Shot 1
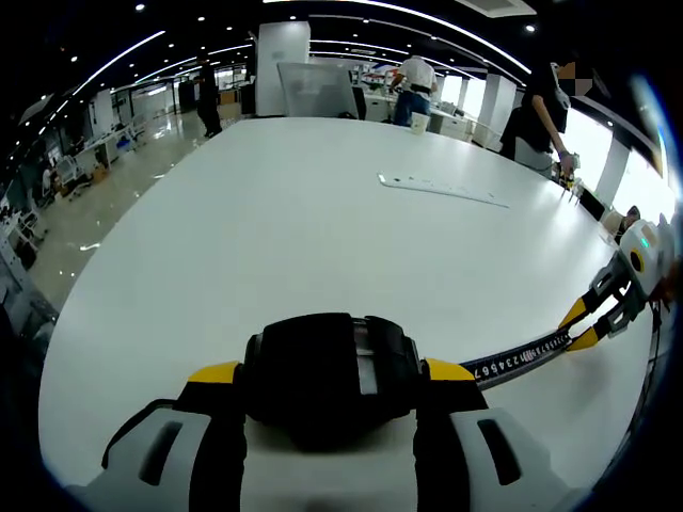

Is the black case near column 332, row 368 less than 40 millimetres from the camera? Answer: No.
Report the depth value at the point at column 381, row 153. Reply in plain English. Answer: From the look of it, the point at column 381, row 153 is 496 millimetres from the camera.
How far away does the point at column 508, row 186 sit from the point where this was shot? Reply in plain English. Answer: The point at column 508, row 186 lies at roughly 497 millimetres from the camera.
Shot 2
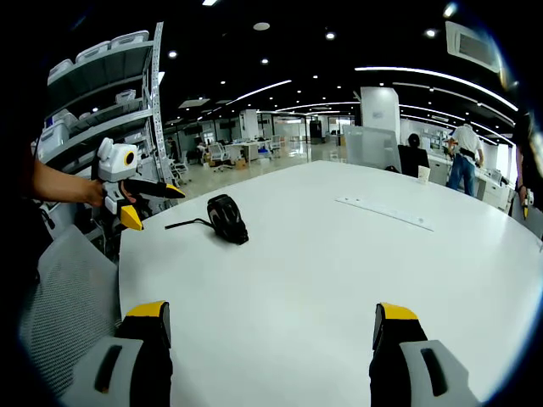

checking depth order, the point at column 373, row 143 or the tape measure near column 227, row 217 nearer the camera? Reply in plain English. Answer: Weighing the point at column 373, row 143 against the tape measure near column 227, row 217 for camera distance, the nearer is the tape measure near column 227, row 217.
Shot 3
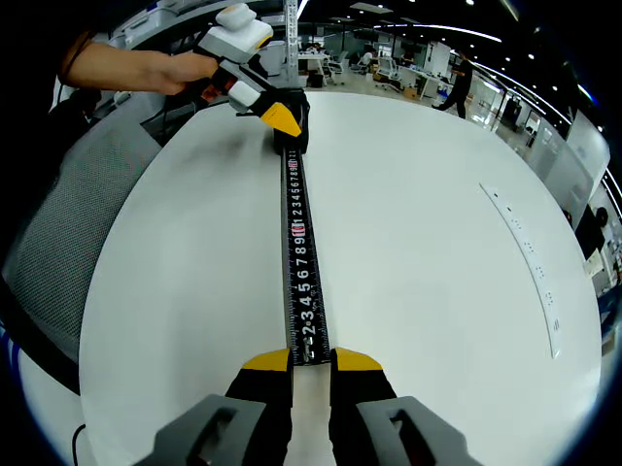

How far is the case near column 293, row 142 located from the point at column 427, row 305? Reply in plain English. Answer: The 3D distance between the case near column 293, row 142 and the point at column 427, row 305 comes to 233 millimetres.
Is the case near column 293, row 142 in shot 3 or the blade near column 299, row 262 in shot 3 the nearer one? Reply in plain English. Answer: Of the blade near column 299, row 262 in shot 3 and the case near column 293, row 142 in shot 3, the one nearer the lens is the blade.
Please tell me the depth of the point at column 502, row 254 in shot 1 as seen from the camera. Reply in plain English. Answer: From the lens, the point at column 502, row 254 in shot 1 is about 258 millimetres away.
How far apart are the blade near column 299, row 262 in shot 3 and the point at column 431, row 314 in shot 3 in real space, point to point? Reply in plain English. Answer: The blade near column 299, row 262 in shot 3 and the point at column 431, row 314 in shot 3 sit about 114 millimetres from each other.
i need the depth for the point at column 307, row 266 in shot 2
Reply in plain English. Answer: From where the picture was taken, the point at column 307, row 266 in shot 2 is about 270 millimetres away.
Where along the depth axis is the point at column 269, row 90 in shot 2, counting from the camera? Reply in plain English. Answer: The range from the camera to the point at column 269, row 90 in shot 2 is 4578 millimetres.
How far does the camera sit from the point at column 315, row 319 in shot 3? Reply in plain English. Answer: The camera is separated from the point at column 315, row 319 in shot 3 by 118 millimetres.
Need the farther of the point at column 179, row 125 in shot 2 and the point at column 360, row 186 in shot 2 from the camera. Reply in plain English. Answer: Seen from the camera, of the point at column 179, row 125 in shot 2 and the point at column 360, row 186 in shot 2 the further one is the point at column 179, row 125 in shot 2.
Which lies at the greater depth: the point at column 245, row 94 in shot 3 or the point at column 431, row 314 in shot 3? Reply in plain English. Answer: In terms of distance to the camera, between the point at column 245, row 94 in shot 3 and the point at column 431, row 314 in shot 3 the larger belongs to the point at column 245, row 94 in shot 3.
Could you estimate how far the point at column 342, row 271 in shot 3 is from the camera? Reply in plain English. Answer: Seen from the camera, the point at column 342, row 271 in shot 3 lies at a depth of 163 millimetres.
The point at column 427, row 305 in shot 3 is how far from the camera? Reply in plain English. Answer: Relative to the camera, the point at column 427, row 305 in shot 3 sits at a depth of 146 millimetres.
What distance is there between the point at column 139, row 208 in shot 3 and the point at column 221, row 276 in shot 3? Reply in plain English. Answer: Straight-line distance, the point at column 139, row 208 in shot 3 to the point at column 221, row 276 in shot 3: 190 millimetres.
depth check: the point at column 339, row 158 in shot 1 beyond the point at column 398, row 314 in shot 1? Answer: Yes.
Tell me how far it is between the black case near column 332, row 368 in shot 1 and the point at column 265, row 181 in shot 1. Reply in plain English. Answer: The Euclidean distance from the black case near column 332, row 368 in shot 1 to the point at column 265, row 181 in shot 1 measures 337 millimetres.
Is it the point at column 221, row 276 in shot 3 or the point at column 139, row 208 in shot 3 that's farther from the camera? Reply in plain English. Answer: Of the point at column 221, row 276 in shot 3 and the point at column 139, row 208 in shot 3, the more remote from the camera is the point at column 139, row 208 in shot 3.
